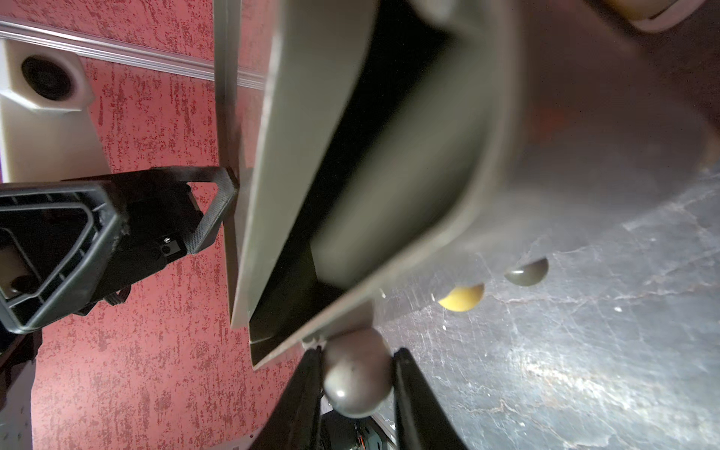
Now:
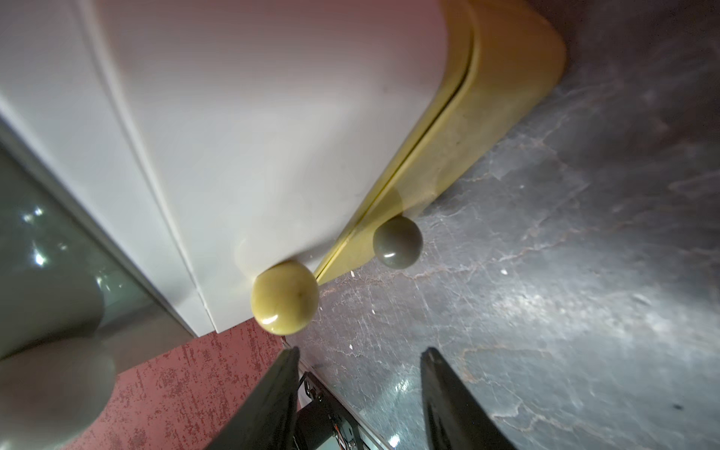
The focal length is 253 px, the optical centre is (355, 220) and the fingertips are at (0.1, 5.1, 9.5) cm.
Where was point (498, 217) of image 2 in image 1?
[620, 261]
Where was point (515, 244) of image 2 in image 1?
[636, 287]
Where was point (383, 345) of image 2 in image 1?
[448, 362]
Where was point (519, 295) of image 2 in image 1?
[633, 332]
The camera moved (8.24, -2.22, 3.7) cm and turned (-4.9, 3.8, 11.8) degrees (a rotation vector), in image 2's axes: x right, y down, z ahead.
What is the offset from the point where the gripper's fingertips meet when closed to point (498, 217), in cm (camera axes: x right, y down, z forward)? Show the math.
Same point in image 1: (620, 261)
Lens distortion: small
Without the rotation = (620, 261) rotated by (4.9, -3.8, -11.8) degrees = (587, 188)
Disparity in x = 587 − 498 = 89 px
Pixels from centre = 587 − 355 = 232 px
Depth = (focal length × move right − pixels from centre × move ahead) / disparity = (253 × 8.24 − 232 × 3.7) / 89 = (2084.72 − 858.4) / 89 = 1226.32 / 89 = 13.8 cm
Right of the camera = (x − centre x) × depth / focal length = (498 − 355) × 13.8 / 253 = 7.8 cm
Down from the camera = (y − centre y) × depth / focal length = (217 − 220) × 13.8 / 253 = -0.2 cm
From the fingertips = (right, down, depth) − fingertips = (7.8, -0.2, 13.8) − (0.1, 5.1, 9.5) = (7.7, -5.3, 4.3) cm
Would closing now pinch that exact spot? no
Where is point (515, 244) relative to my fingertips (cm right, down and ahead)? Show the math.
Same point in image 1: (636, 287)
Lens distortion: small
Without the rotation = (636, 287) rotated by (4.9, -3.8, -11.8) degrees = (604, 208)
Disparity in x = 604 − 515 = 89 px
Pixels from centre = 604 − 355 = 249 px
Depth = (focal length × move right − pixels from centre × move ahead) / disparity = (253 × 8.24 − 249 × 3.7) / 89 = (2084.72 − 921.3) / 89 = 1163.42 / 89 = 13.1 cm
Right of the camera = (x − centre x) × depth / focal length = (515 − 355) × 13.1 / 253 = 8.3 cm
Down from the camera = (y − centre y) × depth / focal length = (244 − 220) × 13.1 / 253 = 1.2 cm
From the fingertips = (right, down, depth) − fingertips = (8.3, 1.2, 13.1) − (0.1, 5.1, 9.5) = (8.2, -3.9, 3.6) cm
Would closing now pinch that exact spot? no
